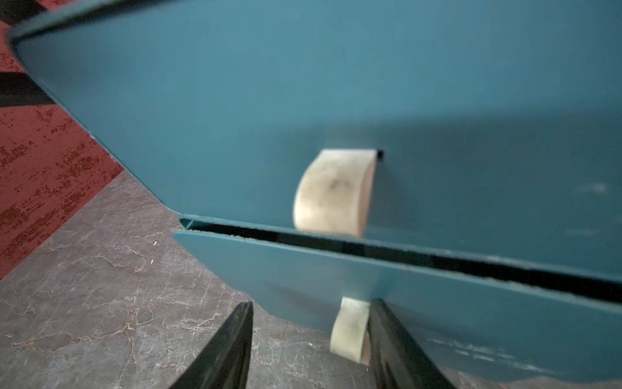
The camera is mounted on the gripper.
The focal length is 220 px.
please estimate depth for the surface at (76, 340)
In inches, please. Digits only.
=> 9.6
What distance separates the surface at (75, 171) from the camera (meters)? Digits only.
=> 0.456
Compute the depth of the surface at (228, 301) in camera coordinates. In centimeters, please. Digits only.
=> 23.4
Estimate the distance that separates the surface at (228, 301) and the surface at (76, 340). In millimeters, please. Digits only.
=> 179
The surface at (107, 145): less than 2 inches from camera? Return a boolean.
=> False
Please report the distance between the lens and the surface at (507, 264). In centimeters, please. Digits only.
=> 6.2
